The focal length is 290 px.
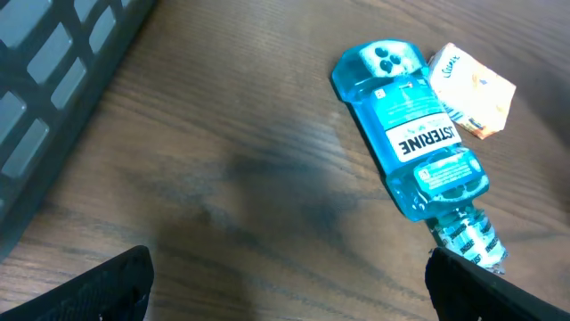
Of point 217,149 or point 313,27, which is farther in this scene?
point 313,27

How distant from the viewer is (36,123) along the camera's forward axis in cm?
13.6

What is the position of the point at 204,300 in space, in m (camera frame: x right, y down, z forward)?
(-0.048, 0.081, 0.168)

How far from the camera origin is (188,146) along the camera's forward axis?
0.197 m

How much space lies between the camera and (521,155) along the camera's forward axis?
10.20 inches

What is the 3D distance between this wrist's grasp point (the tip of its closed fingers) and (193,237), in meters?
0.101

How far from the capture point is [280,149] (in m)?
0.211

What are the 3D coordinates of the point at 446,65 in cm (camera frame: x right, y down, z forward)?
(13.2, -7.9, 23.8)

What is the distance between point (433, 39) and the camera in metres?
0.289

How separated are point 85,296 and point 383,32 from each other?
29.6cm

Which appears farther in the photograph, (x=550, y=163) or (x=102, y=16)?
(x=550, y=163)

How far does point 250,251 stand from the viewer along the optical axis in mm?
182

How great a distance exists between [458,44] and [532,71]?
0.088 metres

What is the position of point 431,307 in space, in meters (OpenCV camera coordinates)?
(0.098, 0.099, 0.195)

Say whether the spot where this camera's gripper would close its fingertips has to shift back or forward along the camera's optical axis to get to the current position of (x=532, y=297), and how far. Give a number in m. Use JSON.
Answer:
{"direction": "back", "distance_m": 0.034}

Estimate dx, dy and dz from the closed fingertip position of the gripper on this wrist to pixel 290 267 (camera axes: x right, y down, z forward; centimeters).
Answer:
(0.3, 3.4, 8.9)

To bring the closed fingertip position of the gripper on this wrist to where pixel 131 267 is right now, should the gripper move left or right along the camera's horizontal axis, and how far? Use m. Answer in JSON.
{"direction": "left", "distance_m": 0.047}

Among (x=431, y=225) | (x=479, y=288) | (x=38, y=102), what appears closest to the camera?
(x=479, y=288)

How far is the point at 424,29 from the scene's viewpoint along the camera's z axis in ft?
0.956

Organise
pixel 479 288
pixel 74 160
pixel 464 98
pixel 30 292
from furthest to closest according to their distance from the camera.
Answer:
pixel 464 98, pixel 74 160, pixel 30 292, pixel 479 288

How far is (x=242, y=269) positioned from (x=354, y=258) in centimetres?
7.4

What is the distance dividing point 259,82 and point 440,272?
0.599 ft

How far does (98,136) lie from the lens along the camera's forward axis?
18.6 centimetres

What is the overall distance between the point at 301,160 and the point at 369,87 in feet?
0.241

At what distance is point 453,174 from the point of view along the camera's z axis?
0.190 m

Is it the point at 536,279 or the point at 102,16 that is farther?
the point at 536,279

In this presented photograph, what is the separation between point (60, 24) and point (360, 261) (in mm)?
210
